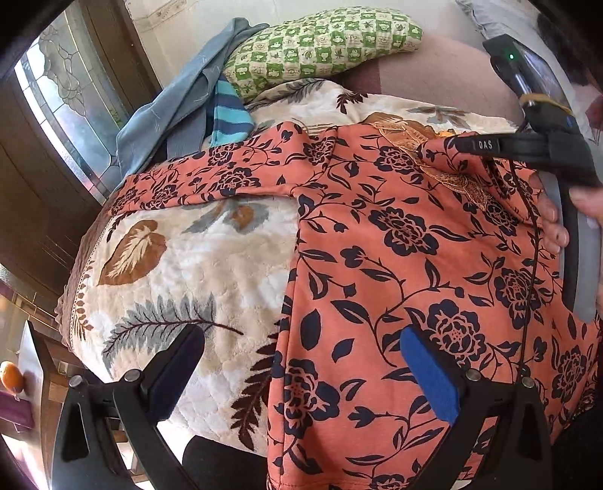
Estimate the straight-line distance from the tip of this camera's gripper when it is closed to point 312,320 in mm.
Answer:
63

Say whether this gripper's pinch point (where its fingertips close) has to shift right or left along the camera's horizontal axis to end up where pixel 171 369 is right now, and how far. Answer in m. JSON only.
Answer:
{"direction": "left", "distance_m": 0.051}

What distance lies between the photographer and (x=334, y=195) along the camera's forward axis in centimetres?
26.3

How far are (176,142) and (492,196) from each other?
0.613 meters

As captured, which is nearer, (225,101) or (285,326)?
(285,326)

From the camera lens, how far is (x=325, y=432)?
5.84 inches

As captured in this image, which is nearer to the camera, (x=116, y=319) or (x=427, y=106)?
(x=116, y=319)

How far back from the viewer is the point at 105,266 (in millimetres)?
284

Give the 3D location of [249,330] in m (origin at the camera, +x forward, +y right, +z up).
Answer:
(0.204, -0.048, -0.066)

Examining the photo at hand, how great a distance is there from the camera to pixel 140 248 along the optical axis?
0.282 m

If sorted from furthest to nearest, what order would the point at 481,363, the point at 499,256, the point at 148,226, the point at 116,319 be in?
the point at 148,226, the point at 116,319, the point at 499,256, the point at 481,363

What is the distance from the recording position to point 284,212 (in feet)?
0.928

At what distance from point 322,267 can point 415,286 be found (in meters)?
0.089

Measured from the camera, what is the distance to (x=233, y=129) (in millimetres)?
422

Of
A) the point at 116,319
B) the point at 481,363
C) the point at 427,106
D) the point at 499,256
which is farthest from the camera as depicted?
the point at 427,106

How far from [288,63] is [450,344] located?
0.586 metres

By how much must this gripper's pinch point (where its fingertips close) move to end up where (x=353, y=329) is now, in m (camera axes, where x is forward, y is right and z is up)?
(0.047, 0.043, -0.022)

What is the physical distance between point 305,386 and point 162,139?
549 millimetres

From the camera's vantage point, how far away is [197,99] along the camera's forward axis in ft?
1.249

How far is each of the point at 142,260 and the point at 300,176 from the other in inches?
9.89

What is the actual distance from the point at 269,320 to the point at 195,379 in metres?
0.099

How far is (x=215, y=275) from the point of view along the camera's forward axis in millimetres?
235

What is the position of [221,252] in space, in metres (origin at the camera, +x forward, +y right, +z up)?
(0.246, -0.087, 0.007)

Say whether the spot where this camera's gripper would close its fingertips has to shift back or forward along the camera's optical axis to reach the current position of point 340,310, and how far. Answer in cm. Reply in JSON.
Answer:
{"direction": "forward", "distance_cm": 5.6}

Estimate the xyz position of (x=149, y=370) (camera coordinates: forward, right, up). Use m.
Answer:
(0.068, -0.058, -0.043)

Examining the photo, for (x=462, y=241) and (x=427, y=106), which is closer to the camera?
(x=462, y=241)

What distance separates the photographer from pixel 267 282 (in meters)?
0.227
